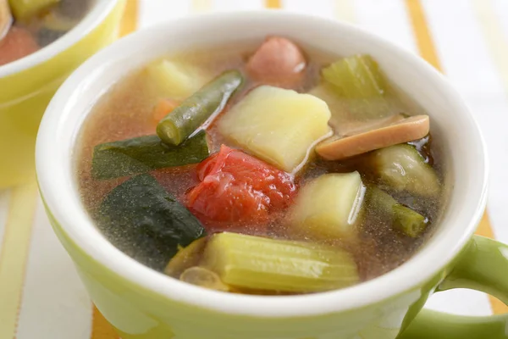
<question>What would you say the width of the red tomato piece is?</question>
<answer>About 19 millimeters</answer>
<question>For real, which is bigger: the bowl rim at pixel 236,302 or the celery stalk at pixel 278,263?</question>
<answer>The bowl rim</answer>
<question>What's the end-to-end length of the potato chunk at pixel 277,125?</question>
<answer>About 30 millimeters</answer>
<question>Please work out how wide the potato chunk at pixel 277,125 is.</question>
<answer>About 21 millimeters</answer>
